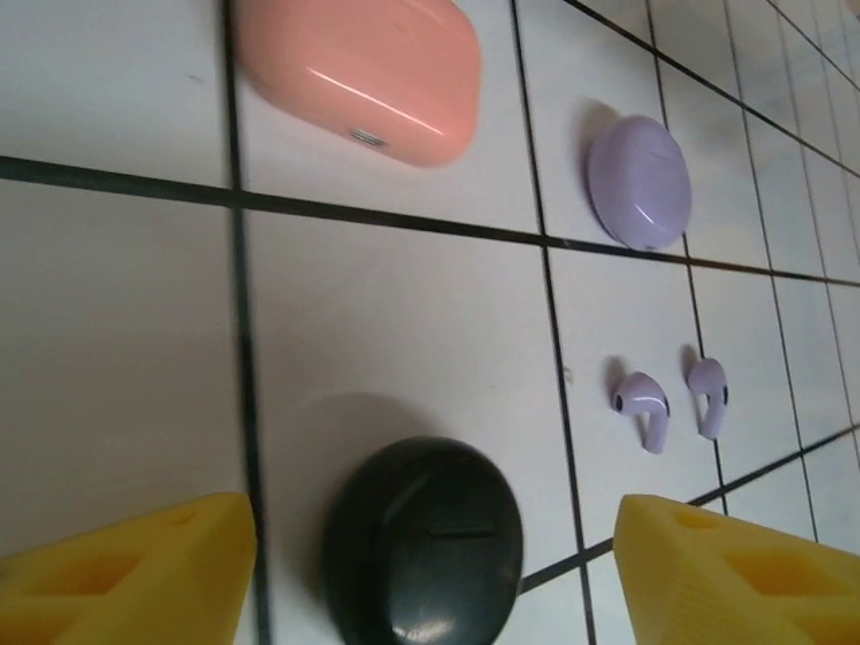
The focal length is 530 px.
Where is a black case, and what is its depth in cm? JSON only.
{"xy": [425, 565], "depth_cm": 10.5}
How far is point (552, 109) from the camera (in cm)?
18.7
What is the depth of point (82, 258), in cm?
9.2
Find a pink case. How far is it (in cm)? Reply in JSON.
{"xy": [362, 67], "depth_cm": 11.5}
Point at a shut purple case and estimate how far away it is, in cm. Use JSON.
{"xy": [640, 178], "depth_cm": 18.4}
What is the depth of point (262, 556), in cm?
10.4
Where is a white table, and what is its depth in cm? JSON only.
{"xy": [402, 323], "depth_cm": 13.3}
